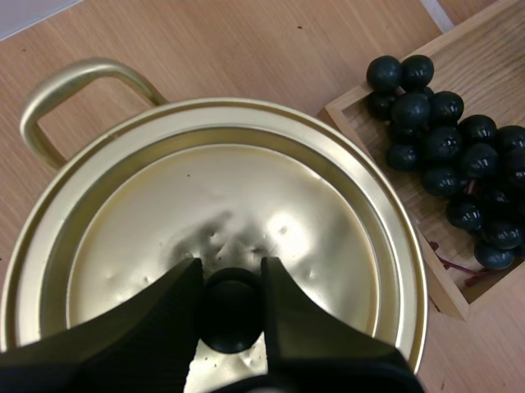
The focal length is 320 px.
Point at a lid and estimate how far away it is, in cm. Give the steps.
Location: (113, 206)
Edge pixels: (28, 219), (416, 238)
Size in pixels = sqrt((416 - 28)^2 + (238 - 219)^2) = 388 px
Real size ≈ 16.0 cm
Distance from the camera = focal length * real size / size in pixels = 320 * 16.0 / 388 = 13.2 cm
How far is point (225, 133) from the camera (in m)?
0.14
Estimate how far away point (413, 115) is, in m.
0.18
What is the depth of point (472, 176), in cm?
17.9
